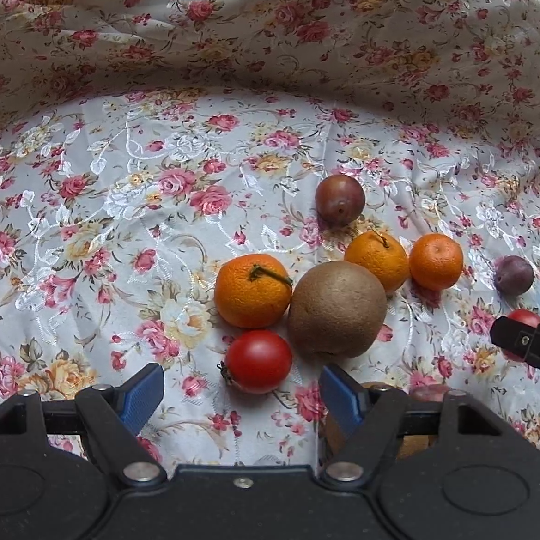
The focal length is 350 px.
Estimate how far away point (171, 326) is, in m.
0.195
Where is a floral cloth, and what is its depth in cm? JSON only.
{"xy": [75, 154], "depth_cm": 24.2}
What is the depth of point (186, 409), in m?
0.177
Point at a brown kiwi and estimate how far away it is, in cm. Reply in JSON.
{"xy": [337, 304], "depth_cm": 16.7}
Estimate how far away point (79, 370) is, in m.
0.178
